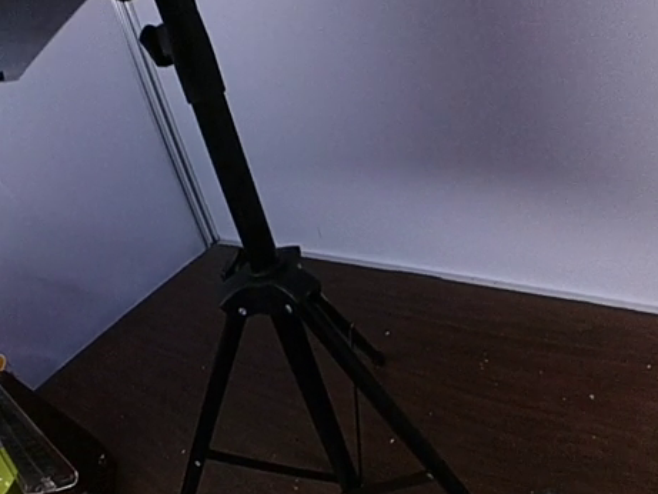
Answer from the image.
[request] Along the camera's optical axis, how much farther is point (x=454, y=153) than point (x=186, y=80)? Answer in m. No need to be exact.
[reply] approximately 0.40 metres
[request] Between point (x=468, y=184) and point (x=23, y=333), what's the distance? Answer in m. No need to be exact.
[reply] approximately 0.78 metres
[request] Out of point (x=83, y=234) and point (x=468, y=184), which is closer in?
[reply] point (x=468, y=184)
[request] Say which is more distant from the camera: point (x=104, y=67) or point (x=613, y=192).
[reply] point (x=104, y=67)
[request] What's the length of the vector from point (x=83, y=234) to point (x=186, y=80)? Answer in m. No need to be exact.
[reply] approximately 0.71 metres
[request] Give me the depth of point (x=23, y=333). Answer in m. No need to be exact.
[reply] approximately 0.74 metres
